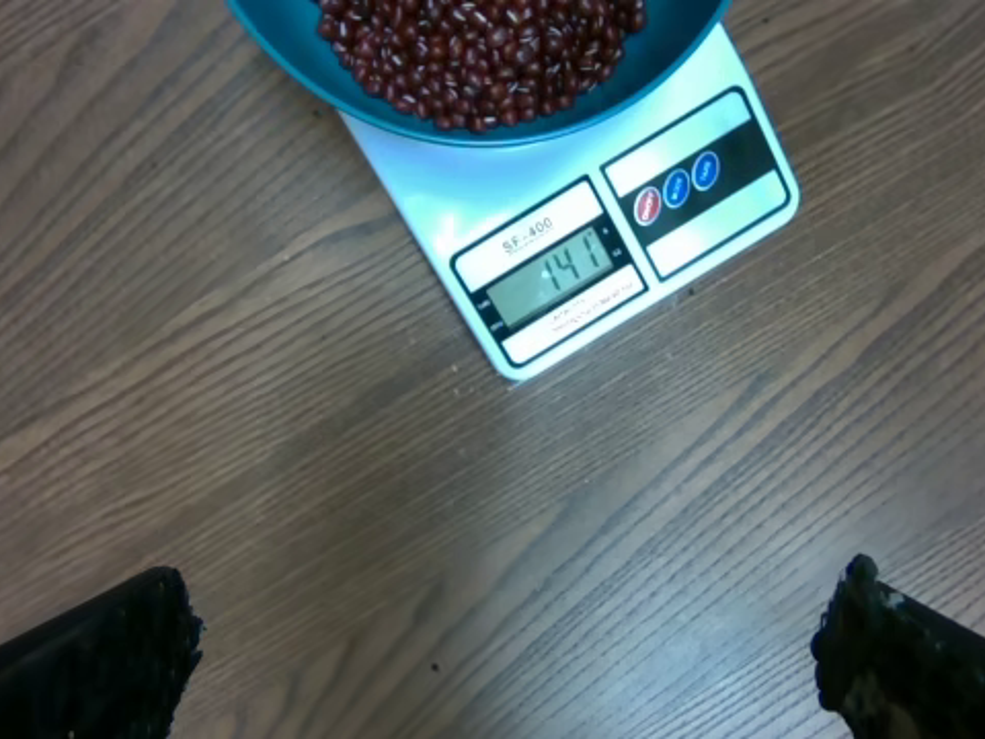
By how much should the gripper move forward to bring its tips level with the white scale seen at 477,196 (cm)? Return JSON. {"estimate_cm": 20.6}
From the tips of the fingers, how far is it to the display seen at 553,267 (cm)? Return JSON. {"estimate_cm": 20.5}
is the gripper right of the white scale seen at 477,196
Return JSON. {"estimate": true}
